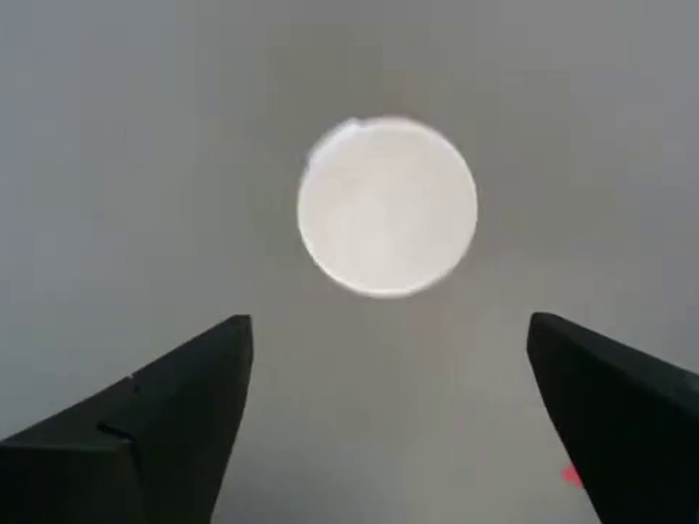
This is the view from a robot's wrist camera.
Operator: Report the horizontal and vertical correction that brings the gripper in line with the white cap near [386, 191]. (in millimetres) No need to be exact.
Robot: left by 3 mm, up by 33 mm
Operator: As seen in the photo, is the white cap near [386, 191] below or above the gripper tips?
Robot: above
